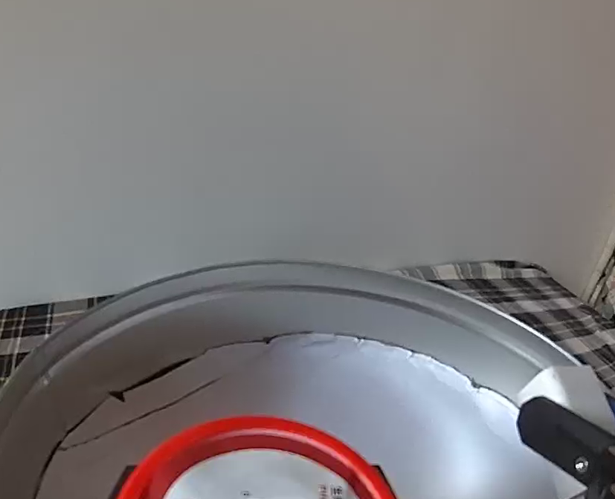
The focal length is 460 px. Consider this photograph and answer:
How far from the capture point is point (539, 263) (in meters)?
0.53

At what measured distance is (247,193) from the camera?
33.7 cm

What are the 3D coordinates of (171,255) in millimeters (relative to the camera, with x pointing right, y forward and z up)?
(-101, 330, -3)

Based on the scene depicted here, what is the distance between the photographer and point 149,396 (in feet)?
0.68

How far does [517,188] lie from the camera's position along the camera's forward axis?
1.507 ft

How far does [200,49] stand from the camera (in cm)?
28.2

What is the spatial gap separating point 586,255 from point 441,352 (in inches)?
18.20

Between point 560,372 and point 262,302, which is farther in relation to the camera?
point 262,302

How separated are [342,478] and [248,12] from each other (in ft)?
0.98

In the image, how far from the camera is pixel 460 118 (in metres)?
0.39

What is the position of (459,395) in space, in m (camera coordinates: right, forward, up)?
(0.090, 0.244, -0.080)

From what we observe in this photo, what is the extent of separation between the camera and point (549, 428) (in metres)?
0.13

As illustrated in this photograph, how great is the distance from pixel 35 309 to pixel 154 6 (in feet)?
0.75

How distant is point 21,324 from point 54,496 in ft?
0.54

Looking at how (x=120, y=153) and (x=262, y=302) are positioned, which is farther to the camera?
(x=120, y=153)

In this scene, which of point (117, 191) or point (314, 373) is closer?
point (314, 373)

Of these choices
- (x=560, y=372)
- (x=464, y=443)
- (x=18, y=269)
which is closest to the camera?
(x=560, y=372)

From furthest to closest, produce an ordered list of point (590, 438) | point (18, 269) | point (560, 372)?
point (18, 269)
point (560, 372)
point (590, 438)

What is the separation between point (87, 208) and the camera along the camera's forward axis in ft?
0.95

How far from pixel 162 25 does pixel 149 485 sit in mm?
282

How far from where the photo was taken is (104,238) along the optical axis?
30.3 cm

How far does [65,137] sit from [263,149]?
0.14 m

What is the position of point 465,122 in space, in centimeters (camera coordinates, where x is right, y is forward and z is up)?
(14.6, 39.5, 12.4)
